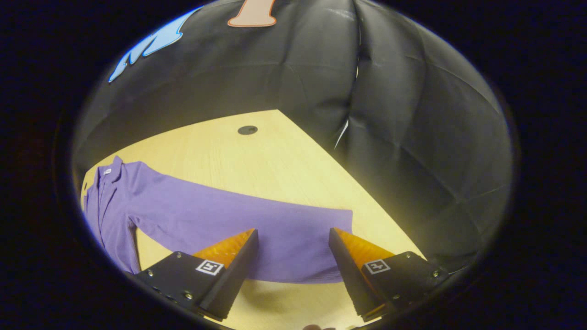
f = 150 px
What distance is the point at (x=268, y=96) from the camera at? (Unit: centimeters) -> 45.7cm
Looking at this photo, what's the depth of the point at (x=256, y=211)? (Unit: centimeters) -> 17.9cm
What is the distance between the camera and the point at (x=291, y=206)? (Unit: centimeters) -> 18.7cm
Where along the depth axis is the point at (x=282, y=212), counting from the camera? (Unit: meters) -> 0.180m
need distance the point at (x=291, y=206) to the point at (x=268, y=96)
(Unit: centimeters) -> 44.9cm
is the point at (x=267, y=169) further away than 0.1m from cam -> Yes
